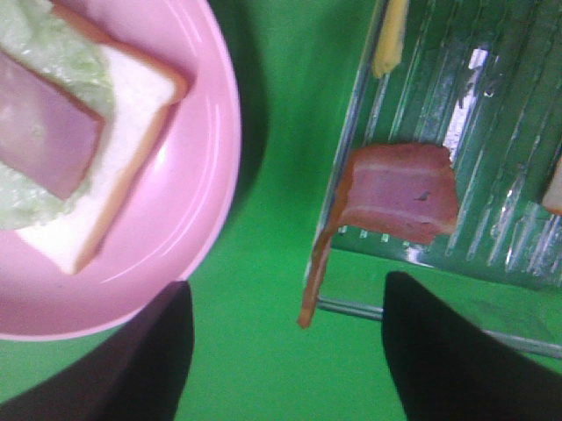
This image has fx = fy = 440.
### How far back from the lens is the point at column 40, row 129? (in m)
That's 0.181 metres.

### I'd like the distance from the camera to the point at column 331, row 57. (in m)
Maybe 0.205 metres.

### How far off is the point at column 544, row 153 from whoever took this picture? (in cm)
Somewhere near 21.1 centimetres.

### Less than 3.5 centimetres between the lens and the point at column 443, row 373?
no

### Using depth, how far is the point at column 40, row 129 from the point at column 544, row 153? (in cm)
Just about 22.6 centimetres.

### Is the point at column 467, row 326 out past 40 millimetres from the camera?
yes

